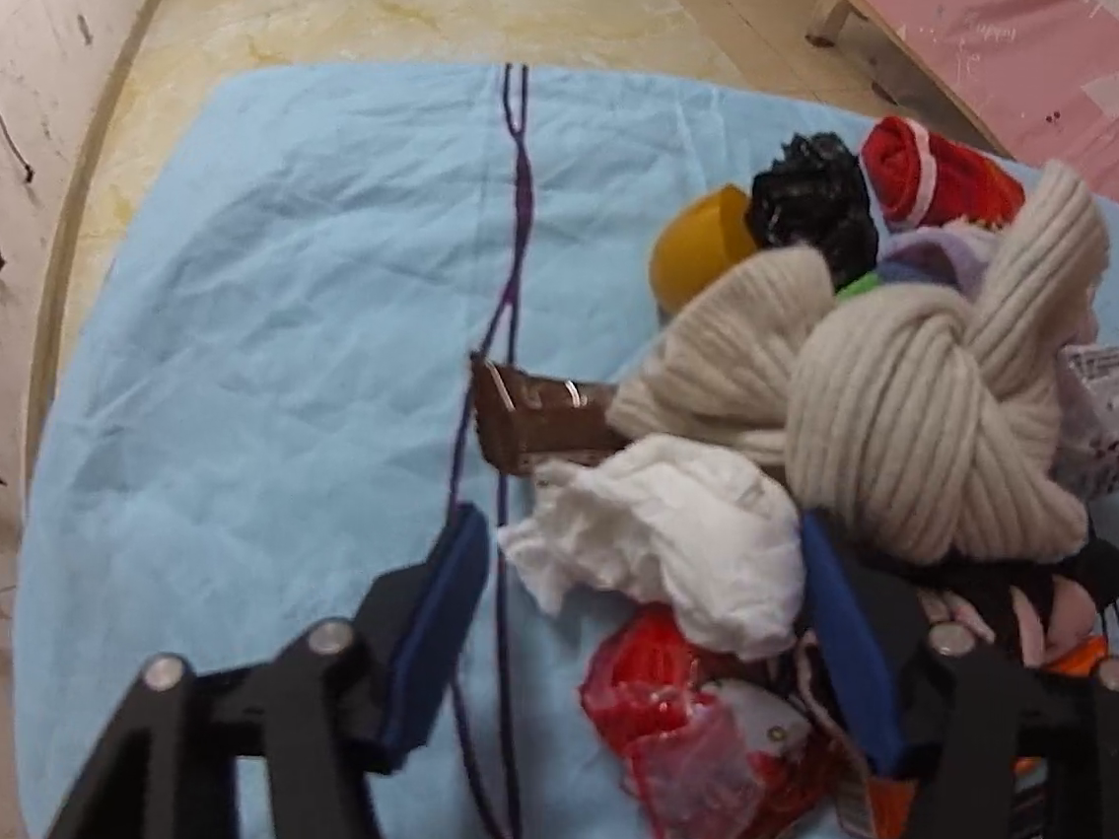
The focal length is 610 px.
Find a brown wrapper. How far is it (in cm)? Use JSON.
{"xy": [529, 418], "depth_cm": 12.5}
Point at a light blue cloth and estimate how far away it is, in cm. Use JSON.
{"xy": [255, 414], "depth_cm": 13.8}
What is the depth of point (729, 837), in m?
0.10
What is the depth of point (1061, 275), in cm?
10.8
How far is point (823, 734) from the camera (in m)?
0.10
